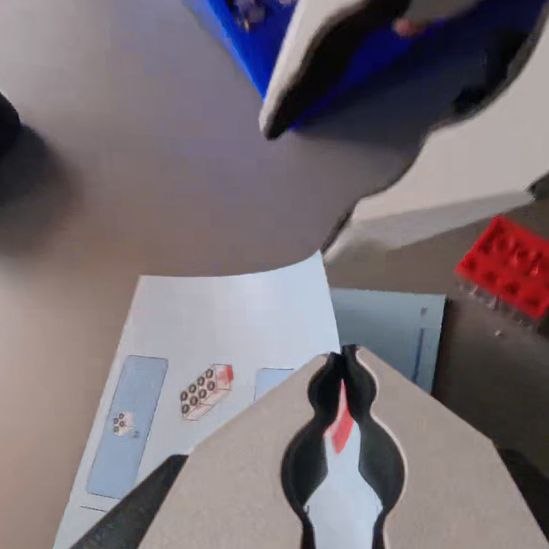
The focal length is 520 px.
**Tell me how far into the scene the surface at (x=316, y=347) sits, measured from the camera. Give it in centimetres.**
19 cm

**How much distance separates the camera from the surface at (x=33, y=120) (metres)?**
0.31 m

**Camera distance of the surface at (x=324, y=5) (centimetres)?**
14 cm

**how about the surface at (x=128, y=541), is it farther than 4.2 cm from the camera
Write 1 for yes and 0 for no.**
1

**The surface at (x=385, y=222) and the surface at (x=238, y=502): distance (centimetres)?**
8 cm

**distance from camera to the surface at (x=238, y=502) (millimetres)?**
80 mm

